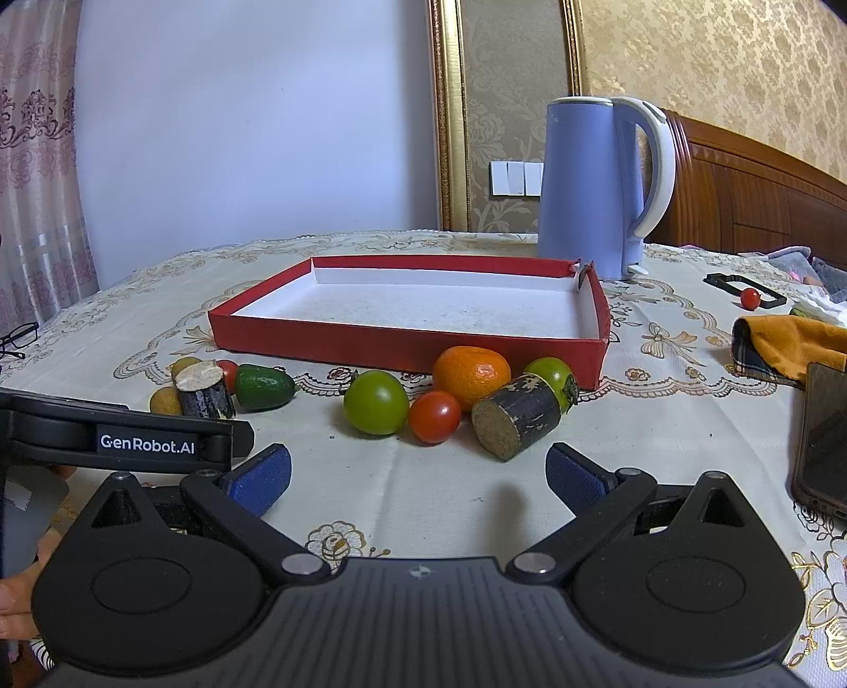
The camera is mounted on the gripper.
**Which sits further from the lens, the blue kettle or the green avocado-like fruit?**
the blue kettle

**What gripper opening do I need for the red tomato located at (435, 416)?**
1 inch

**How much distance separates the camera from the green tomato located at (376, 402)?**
8 inches

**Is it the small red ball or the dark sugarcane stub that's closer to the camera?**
the dark sugarcane stub

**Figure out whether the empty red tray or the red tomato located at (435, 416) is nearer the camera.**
the red tomato

